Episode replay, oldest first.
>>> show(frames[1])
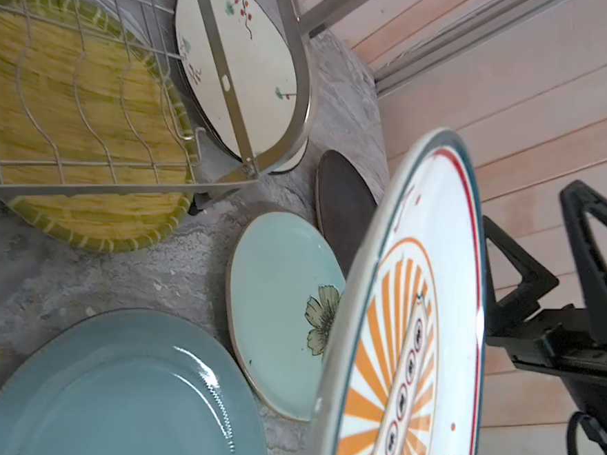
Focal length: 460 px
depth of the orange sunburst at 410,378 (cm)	16
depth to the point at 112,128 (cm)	36
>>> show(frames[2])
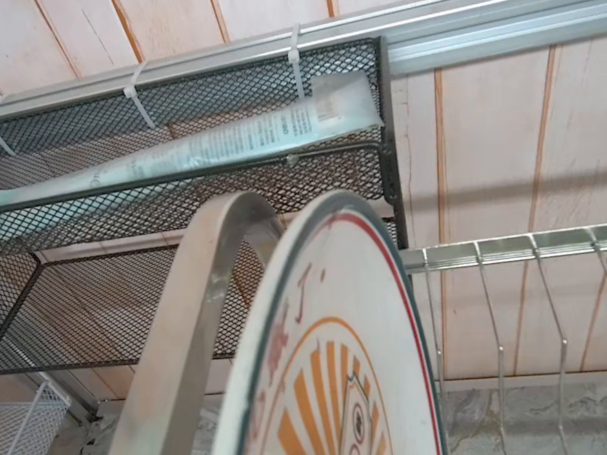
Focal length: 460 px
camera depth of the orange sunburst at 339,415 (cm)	11
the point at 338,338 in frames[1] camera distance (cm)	8
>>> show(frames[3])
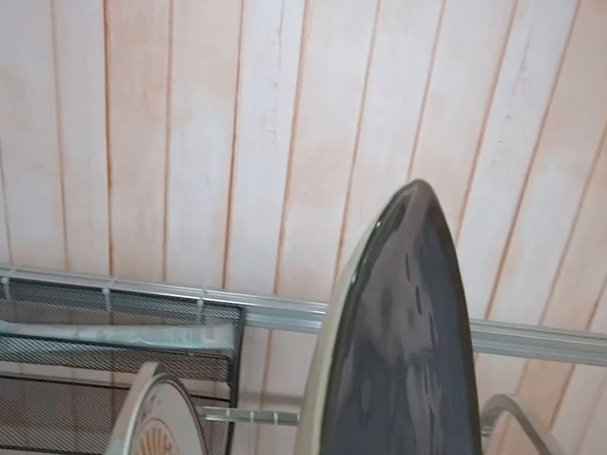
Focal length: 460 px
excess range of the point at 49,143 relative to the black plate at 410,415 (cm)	37
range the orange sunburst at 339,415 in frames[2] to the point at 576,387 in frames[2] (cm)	48
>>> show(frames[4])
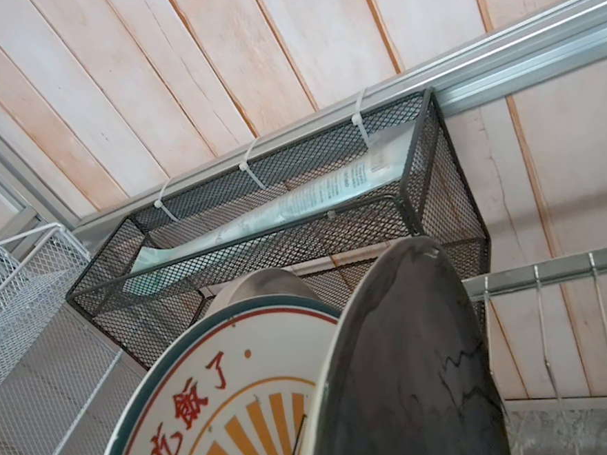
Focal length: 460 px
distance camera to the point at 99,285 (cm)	39
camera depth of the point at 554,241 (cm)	41
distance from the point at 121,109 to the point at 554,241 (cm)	42
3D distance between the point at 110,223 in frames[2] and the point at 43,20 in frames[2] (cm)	17
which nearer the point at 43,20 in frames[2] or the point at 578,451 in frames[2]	point at 43,20 in frames[2]
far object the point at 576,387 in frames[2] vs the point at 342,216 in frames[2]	point at 576,387 in frames[2]
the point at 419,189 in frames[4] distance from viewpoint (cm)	26
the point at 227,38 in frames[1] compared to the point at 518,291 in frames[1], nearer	point at 518,291 in frames[1]
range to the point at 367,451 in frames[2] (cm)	13
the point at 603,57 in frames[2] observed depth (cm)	32
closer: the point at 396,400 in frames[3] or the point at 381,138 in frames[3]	point at 396,400 in frames[3]
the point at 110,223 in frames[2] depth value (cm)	25
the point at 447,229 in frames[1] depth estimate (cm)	17
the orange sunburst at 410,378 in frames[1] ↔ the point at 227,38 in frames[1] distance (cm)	44
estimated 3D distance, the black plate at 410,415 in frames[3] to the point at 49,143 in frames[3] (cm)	51
